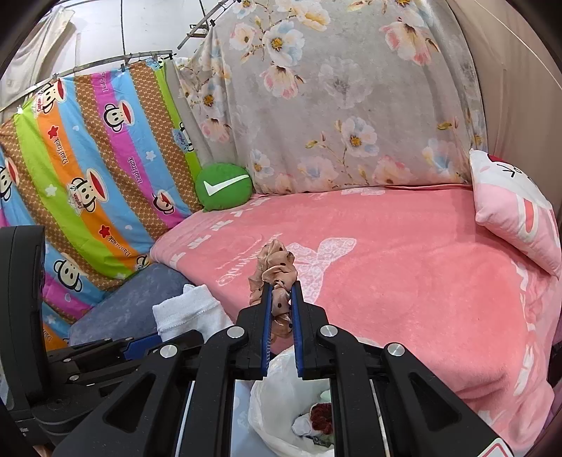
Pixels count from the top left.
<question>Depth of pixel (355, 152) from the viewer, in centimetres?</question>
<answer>82.2 centimetres</answer>
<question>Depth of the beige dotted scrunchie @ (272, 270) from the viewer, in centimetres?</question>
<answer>13.5 centimetres</answer>
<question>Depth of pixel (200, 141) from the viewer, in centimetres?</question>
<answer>120.2 centimetres</answer>
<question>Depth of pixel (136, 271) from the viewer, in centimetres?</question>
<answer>99.1 centimetres</answer>
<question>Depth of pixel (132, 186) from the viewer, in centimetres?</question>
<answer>90.4 centimetres</answer>
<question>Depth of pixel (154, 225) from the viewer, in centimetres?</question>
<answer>106.6 centimetres</answer>
